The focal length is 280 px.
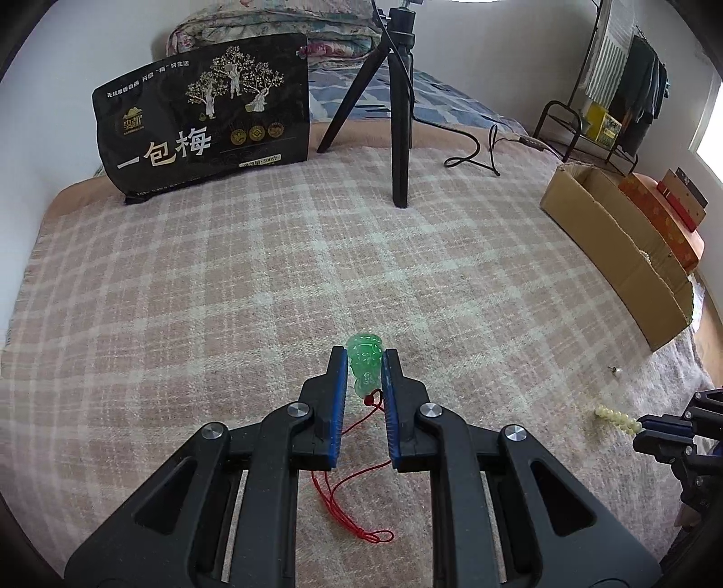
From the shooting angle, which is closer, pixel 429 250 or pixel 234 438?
pixel 234 438

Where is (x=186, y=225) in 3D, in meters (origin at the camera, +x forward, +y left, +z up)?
(0.211, 0.158, 0.054)

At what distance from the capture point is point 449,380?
0.517 ft

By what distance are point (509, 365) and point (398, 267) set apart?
0.354 feet

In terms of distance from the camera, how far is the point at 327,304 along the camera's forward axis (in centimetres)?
18.1

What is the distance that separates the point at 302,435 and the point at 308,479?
0.071m

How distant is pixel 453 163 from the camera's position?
325mm

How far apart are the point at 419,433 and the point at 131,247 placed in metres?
0.267

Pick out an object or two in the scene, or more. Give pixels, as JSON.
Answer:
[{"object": "little see-through green pendant", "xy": [365, 367]}]

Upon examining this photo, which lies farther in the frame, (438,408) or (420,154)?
(420,154)

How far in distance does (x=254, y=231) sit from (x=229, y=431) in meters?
0.174

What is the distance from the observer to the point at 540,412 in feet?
0.476

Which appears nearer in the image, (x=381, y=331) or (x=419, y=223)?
(x=381, y=331)

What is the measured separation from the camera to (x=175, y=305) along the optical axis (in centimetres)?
16.3

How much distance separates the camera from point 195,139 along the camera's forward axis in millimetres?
214

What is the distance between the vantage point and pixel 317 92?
20.79 inches

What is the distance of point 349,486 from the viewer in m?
0.116

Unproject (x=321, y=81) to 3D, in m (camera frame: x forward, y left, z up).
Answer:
(0.608, 0.111, 0.553)
